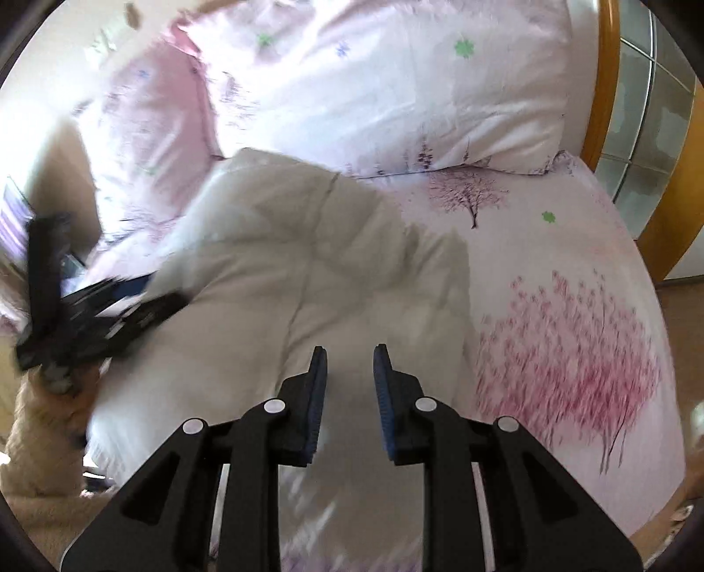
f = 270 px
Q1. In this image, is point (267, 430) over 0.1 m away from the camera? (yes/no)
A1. No

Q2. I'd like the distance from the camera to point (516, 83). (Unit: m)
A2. The depth is 0.201 m.

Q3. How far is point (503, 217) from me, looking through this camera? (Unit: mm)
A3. I'd estimate 306 mm.

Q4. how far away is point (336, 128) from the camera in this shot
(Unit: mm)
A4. Point (336, 128) sits about 298 mm away.

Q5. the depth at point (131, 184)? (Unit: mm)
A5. It's about 396 mm away.

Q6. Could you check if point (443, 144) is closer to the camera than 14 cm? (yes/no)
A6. No

